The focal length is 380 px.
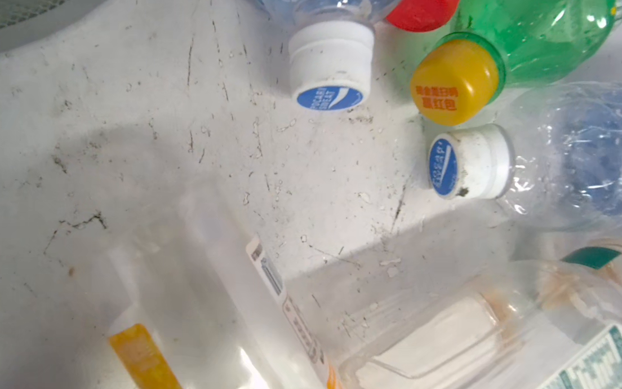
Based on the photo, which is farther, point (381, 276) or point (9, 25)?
point (381, 276)

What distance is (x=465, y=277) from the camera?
0.21m

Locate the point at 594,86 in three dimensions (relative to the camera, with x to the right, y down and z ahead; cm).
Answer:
(12.2, -4.4, 19.4)

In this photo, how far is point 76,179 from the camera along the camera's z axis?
13.9 centimetres

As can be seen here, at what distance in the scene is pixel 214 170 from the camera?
16.2 cm

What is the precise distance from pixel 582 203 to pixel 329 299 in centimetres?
11.5

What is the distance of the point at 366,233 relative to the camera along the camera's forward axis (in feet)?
0.62

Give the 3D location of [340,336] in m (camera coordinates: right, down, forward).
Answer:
(0.012, 0.062, 0.178)

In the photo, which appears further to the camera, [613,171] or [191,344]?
[613,171]

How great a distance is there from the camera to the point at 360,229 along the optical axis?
187 mm

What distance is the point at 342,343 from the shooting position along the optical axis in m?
0.18

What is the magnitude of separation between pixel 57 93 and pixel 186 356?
11.1cm

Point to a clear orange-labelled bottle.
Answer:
(217, 381)

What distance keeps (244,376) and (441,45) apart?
0.14 m

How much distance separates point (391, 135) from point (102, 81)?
0.14 metres

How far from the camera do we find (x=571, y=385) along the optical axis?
0.14 meters

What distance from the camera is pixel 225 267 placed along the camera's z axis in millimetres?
109

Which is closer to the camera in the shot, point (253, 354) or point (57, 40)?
point (253, 354)
